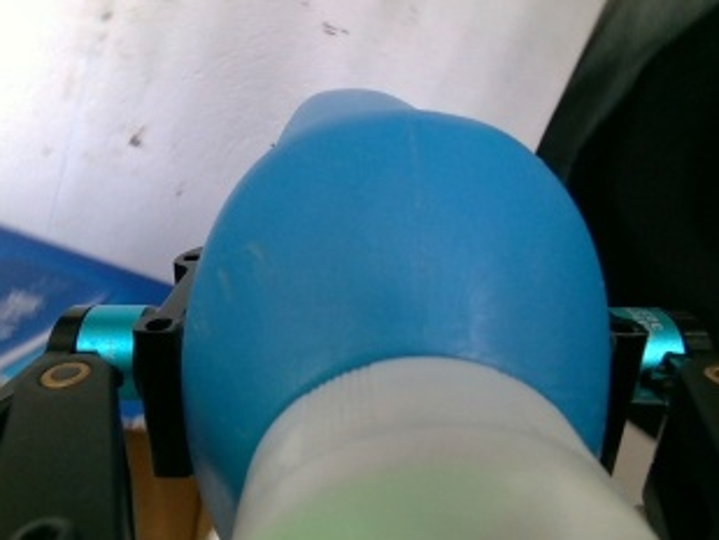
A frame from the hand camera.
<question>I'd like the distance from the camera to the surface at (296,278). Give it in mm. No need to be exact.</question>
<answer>77</answer>
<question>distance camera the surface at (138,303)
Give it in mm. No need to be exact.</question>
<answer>298</answer>
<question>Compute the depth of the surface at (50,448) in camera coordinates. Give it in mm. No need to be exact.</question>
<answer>62</answer>
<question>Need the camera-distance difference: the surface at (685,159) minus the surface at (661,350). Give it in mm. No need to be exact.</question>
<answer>283</answer>
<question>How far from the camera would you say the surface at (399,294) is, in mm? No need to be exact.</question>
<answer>75</answer>
